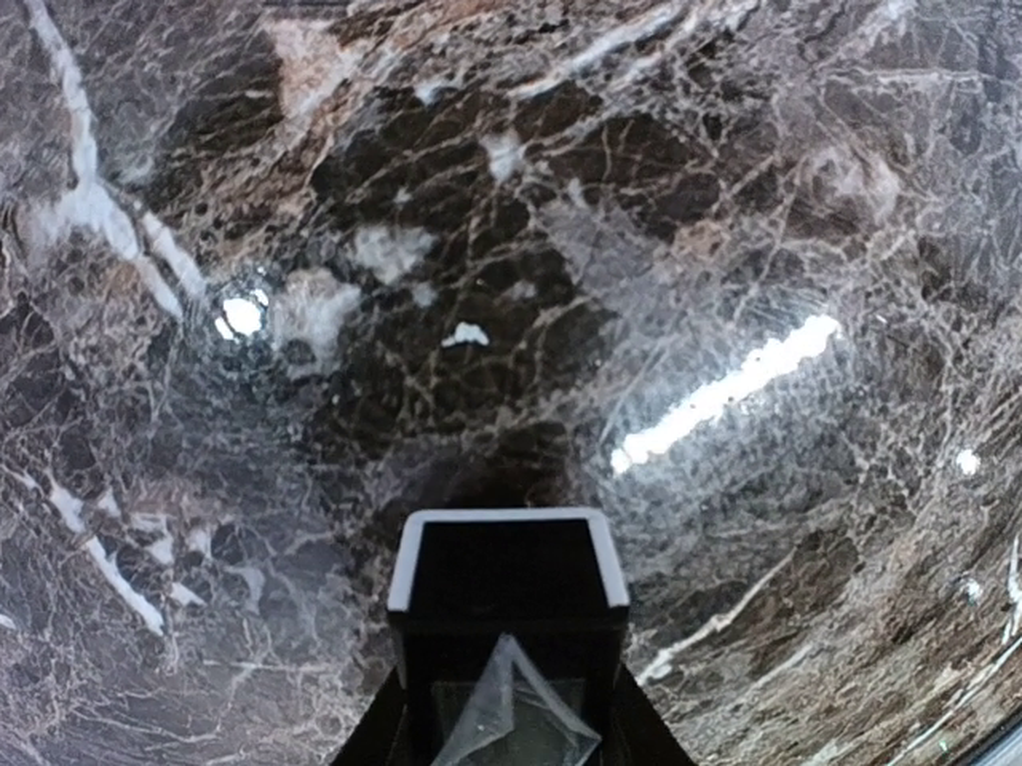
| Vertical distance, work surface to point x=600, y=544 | 1.6 centimeters. |
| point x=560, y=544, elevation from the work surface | 1.5 centimeters. |
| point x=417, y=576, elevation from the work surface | 1.9 centimeters. |
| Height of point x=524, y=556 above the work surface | 1.7 centimeters. |
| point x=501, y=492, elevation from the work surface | 0.0 centimeters. |
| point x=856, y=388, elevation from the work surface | 0.0 centimeters. |
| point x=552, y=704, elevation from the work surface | 3.0 centimeters. |
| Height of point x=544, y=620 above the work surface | 2.7 centimeters. |
